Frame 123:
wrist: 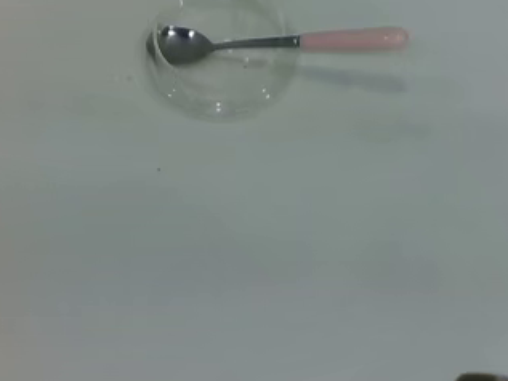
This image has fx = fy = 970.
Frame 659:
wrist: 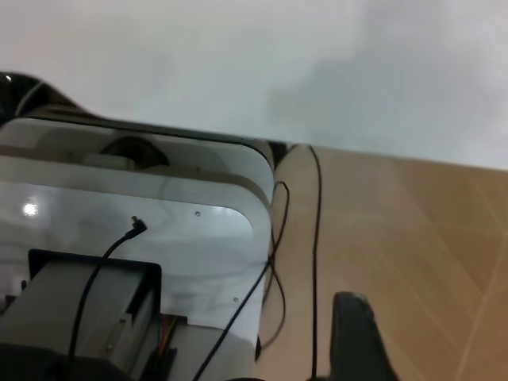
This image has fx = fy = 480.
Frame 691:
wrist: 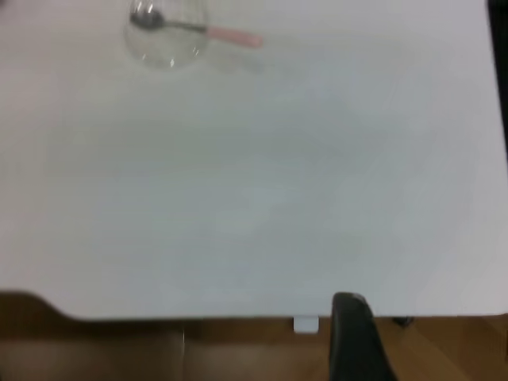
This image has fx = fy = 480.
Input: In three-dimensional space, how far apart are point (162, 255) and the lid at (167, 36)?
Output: 0.227 metres
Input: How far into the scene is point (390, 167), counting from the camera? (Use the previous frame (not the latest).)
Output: 1.180 metres
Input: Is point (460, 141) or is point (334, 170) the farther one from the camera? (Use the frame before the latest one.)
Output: Point (334, 170)
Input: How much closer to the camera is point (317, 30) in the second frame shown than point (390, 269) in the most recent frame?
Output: 0.110 metres
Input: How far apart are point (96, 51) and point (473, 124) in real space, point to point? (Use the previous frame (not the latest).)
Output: 0.273 metres
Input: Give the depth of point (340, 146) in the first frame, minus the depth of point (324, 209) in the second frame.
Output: -0.695 metres
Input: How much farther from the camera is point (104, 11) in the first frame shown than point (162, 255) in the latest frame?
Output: 0.135 metres
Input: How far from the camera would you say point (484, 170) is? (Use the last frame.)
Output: 0.462 metres
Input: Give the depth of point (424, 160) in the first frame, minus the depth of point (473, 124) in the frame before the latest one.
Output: 0.178 metres
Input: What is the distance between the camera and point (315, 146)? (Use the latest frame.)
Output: 0.470 metres
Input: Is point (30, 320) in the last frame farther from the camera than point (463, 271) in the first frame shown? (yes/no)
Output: No
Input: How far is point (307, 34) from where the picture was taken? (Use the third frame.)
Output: 0.501 metres
